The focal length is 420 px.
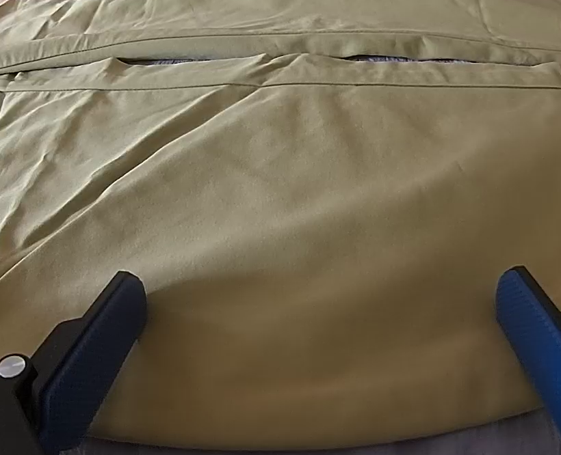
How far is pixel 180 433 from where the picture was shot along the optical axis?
0.10 meters

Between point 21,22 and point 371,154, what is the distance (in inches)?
14.98

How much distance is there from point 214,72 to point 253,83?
0.03 meters

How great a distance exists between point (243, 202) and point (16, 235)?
95mm

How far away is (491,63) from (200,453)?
9.92 inches

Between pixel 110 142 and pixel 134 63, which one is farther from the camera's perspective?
pixel 134 63

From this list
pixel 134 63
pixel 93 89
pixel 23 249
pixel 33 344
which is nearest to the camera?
pixel 33 344

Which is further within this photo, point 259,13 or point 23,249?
point 259,13

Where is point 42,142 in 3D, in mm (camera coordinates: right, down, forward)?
(-123, -38, 188)

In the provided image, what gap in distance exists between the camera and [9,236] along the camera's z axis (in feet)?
0.48

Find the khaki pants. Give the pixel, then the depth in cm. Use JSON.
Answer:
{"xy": [255, 190], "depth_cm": 15.6}

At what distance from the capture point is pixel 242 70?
21.4 centimetres

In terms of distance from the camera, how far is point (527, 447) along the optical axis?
0.09 m

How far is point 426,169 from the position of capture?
0.510 feet

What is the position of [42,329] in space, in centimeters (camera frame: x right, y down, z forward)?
(-7.7, 3.6, 11.9)

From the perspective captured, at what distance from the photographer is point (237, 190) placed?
15.6cm

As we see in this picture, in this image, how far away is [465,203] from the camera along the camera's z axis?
0.14 m

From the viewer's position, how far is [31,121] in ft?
0.67
